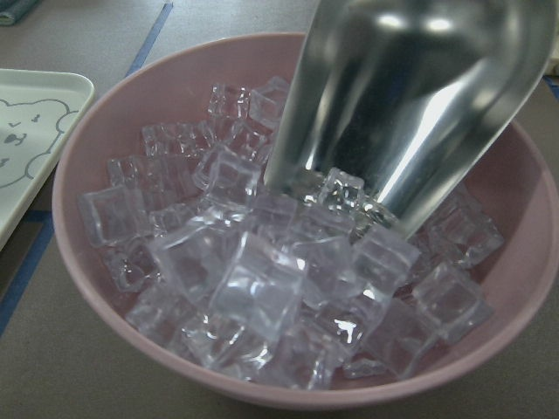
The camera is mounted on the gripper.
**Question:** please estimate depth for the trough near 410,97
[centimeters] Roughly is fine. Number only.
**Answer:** 15

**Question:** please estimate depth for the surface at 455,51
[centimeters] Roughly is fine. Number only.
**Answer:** 14

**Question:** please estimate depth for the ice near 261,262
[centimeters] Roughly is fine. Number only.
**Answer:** 15

